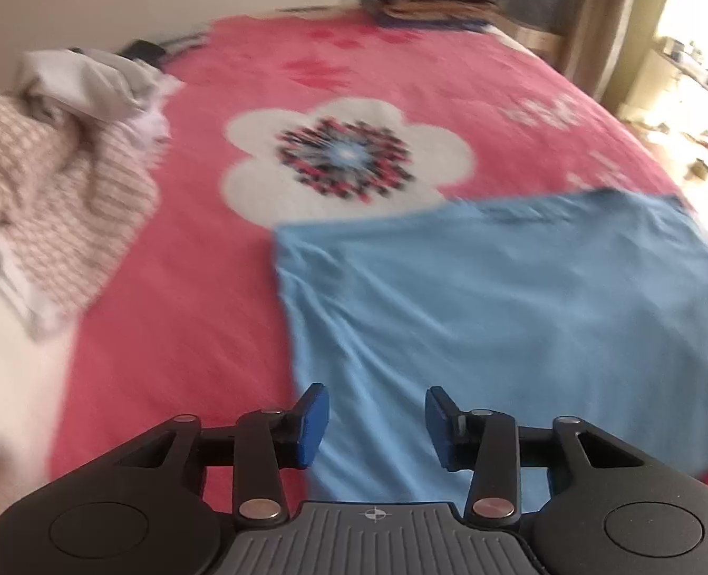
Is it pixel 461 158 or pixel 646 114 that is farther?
pixel 646 114

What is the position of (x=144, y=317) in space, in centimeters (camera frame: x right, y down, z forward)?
(-15.2, 2.0, 25.7)

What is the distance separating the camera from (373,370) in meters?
0.24

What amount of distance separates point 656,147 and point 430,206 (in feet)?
6.57

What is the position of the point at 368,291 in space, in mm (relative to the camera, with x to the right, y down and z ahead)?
(10, 3, 274)

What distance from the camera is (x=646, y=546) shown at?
0.04 m

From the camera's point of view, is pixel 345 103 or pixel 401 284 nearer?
pixel 401 284

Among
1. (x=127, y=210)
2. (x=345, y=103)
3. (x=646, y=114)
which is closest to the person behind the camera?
(x=127, y=210)

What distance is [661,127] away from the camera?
5.173ft

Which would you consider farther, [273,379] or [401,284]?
[401,284]

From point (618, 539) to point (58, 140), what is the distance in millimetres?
377

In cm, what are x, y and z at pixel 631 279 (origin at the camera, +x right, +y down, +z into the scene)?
(24.6, -0.9, 29.0)

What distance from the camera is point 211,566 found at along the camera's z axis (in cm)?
4.5

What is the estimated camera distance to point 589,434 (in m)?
0.08

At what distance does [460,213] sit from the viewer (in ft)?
1.06

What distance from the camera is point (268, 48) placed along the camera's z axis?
1.807 ft

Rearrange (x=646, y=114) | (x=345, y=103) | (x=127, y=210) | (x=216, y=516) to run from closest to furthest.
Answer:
(x=216, y=516)
(x=127, y=210)
(x=345, y=103)
(x=646, y=114)

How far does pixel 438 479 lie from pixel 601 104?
2.19 m

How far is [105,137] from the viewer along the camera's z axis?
0.28 m

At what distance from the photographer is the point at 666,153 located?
1.49m

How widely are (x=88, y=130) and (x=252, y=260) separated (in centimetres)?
20.6

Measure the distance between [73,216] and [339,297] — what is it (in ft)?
0.79

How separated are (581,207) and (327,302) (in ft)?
0.89
